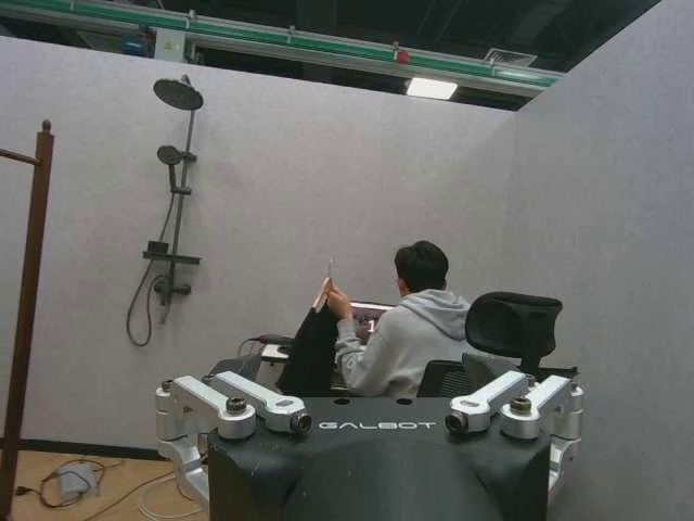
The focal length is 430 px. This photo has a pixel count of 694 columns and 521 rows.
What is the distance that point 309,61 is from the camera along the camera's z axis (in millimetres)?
4151

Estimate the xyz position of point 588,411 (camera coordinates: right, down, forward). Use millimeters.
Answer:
(876, 530, 1507)

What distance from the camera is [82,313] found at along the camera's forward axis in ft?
7.450

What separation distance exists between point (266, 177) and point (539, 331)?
171.3 centimetres

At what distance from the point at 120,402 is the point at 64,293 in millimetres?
658

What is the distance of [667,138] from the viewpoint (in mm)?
1362

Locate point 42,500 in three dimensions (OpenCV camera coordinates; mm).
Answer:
(-1289, 1021, 1816)

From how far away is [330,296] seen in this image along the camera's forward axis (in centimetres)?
153.4

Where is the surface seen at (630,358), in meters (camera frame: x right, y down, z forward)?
(0.957, 0.317, 1.405)

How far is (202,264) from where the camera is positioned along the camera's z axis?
2.319 metres

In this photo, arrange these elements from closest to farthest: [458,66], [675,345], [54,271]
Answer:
1. [675,345]
2. [54,271]
3. [458,66]

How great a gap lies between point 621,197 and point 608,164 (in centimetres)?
16.4

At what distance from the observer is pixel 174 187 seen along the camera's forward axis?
2241 millimetres

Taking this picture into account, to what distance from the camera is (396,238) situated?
2394 millimetres

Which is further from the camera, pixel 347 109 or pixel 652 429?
pixel 347 109

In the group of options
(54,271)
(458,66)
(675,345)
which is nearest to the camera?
(675,345)

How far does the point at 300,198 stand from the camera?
7.751 ft

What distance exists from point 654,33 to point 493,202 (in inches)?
43.09

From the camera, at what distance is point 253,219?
2342 mm

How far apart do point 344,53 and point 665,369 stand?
12.312 ft

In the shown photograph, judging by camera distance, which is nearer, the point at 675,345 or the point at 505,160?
the point at 675,345

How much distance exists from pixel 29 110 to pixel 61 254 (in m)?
0.794
